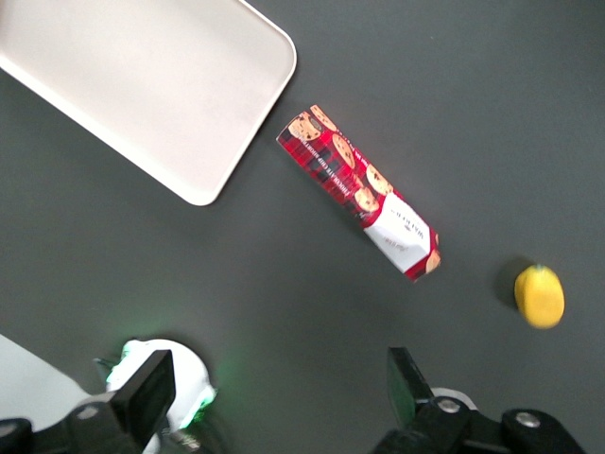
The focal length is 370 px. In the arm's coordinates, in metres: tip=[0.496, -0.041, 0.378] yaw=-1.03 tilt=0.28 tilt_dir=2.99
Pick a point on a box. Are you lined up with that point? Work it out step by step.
Box: at (359, 193)
Where the gripper would land: (335, 189)
Offset right in the image ≈ 0.027 m
Offset up in the image ≈ -0.005 m
Image right, in the arm's axes = (cos(yaw), sin(yaw)) = (cos(-1.03), sin(-1.03)) = (0.515, -0.857)
Image up, in the arm's axes = (-sin(yaw), cos(yaw)) = (0.857, 0.515)
Move = offset right · image right + offset up · image up = 0.027 · (0.515, -0.857) + (-0.005) · (0.857, 0.515) = (0.010, -0.026) m
Goal = tip + move = (0.496, -0.041) + (0.010, -0.026) = (0.506, -0.067) m
Length of the move = √(0.010² + (-0.026)²) = 0.028 m
Lined up (within 0.02 m)? 0.028 ≥ 0.02, so no
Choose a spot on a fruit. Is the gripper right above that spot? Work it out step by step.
Fruit: at (539, 297)
Where the gripper would land: (335, 189)
Offset right in the image ≈ 0.257 m
Offset up in the image ≈ -0.141 m
Image right, in the arm's axes = (cos(yaw), sin(yaw)) = (cos(-1.03), sin(-1.03)) = (0.515, -0.857)
Image up, in the arm's axes = (-sin(yaw), cos(yaw)) = (0.857, 0.515)
Move = offset right · image right + offset up · image up = 0.257 · (0.515, -0.857) + (-0.141) · (0.857, 0.515) = (0.012, -0.293) m
Goal = tip + move = (0.496, -0.041) + (0.012, -0.293) = (0.508, -0.334) m
Length of the move = √(0.012² + (-0.293)²) = 0.293 m
Lined up (within 0.02 m)? 0.293 ≥ 0.02, so no
